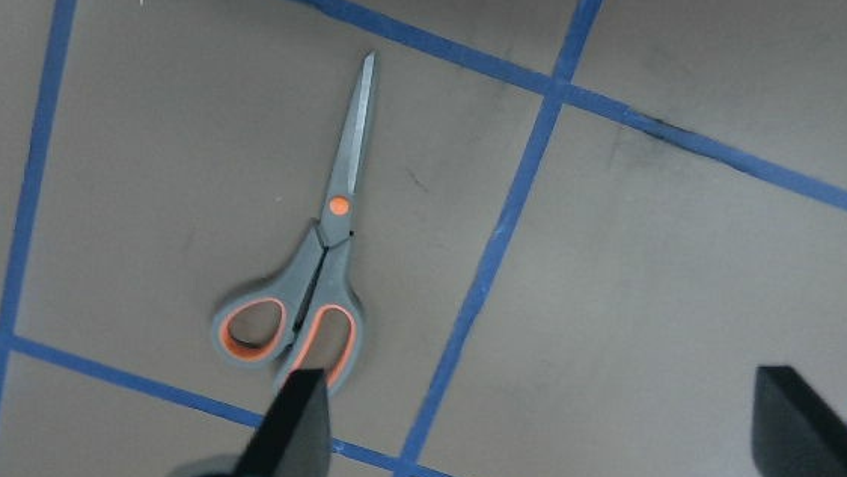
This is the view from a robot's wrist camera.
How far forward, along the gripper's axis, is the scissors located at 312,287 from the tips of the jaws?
8.4 in.

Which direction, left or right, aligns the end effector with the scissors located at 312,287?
Left.

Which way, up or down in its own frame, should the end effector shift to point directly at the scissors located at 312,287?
Down.

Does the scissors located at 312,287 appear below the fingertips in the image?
No.

